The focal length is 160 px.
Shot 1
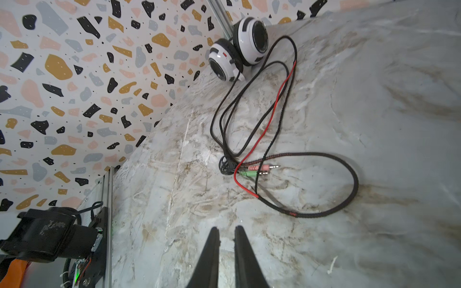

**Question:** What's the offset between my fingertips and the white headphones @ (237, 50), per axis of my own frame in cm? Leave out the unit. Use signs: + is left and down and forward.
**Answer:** -3.0, -9.9, 37.7

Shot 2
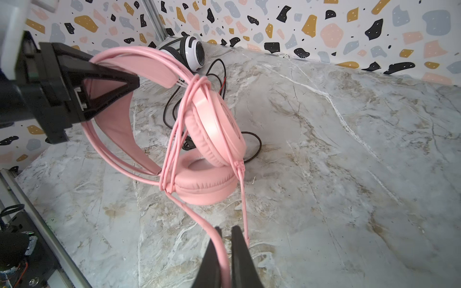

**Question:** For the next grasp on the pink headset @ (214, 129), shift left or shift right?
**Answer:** left

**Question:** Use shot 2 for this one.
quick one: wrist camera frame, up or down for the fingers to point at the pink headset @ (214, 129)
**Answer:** up

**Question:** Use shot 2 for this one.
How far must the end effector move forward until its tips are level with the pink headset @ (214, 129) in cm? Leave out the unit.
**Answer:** 10.8

